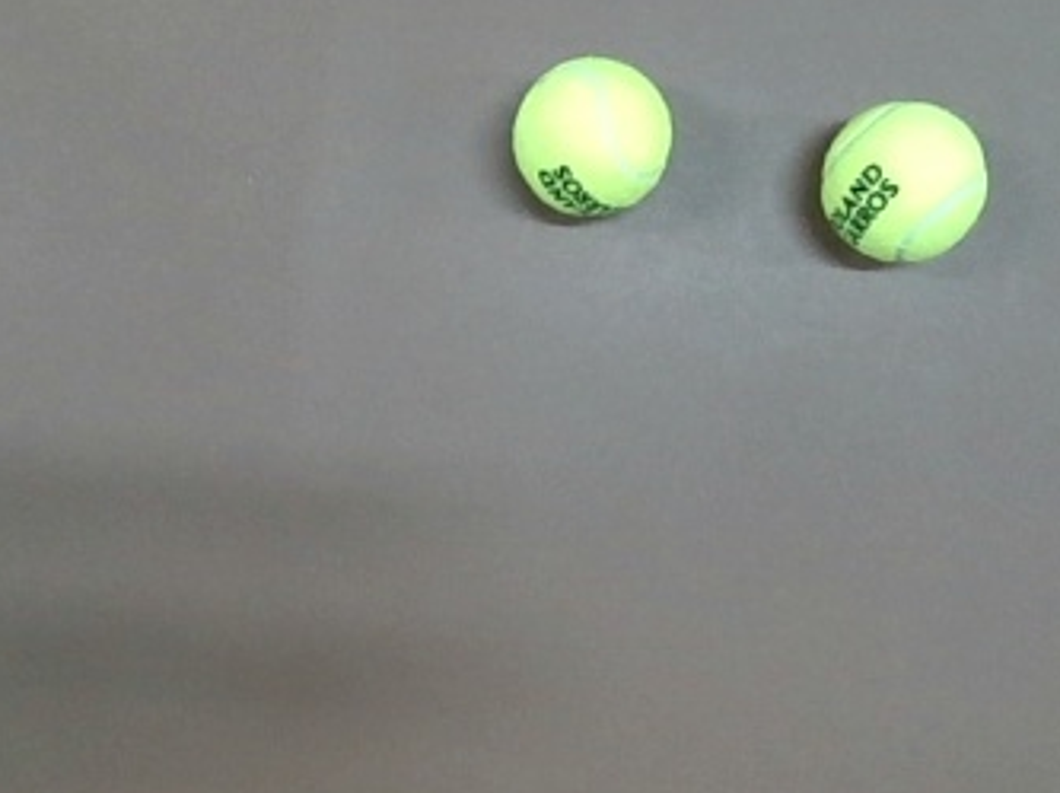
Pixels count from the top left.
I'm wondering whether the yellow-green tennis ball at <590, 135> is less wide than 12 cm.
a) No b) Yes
b
